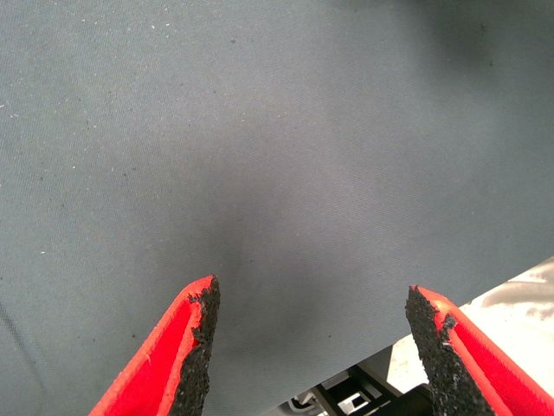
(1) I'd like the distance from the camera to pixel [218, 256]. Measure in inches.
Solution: 6.9 in
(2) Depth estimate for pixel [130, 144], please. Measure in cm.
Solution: 15.5 cm
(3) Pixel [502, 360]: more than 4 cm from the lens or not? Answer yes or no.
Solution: Yes
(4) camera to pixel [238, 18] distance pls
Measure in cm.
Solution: 16.2 cm
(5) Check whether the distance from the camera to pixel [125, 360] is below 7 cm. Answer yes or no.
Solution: No
